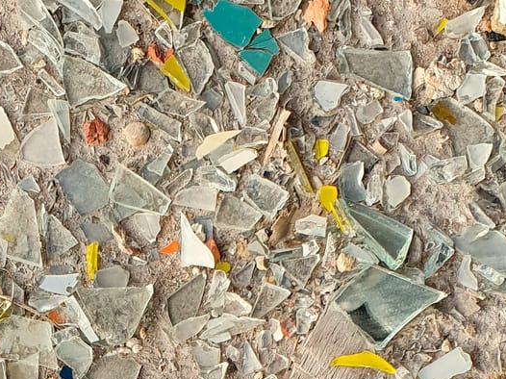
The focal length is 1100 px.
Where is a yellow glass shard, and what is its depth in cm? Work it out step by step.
Position in the image: (364, 362)
Edge pixels: (333, 359), (396, 370)
Apparent span = sqrt((396 - 333)^2 + (370 - 359)^2) = 64 px
Physical span: about 3.5 cm
Distance from the camera = focal length * physical span / apparent span = 1100 * 3.5 / 64 = 60.2 cm
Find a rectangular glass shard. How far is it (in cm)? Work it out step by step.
Position in the image: (384, 303)
Edge pixels: (338, 307), (444, 296)
Apparent span = sqrt((444 - 338)^2 + (307 - 296)^2) = 107 px
Physical span: about 5.8 cm
Distance from the camera = focal length * physical span / apparent span = 1100 * 5.8 / 107 = 59.6 cm
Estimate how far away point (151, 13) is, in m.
0.588
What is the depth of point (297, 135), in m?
0.593
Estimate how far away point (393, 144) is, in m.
0.596
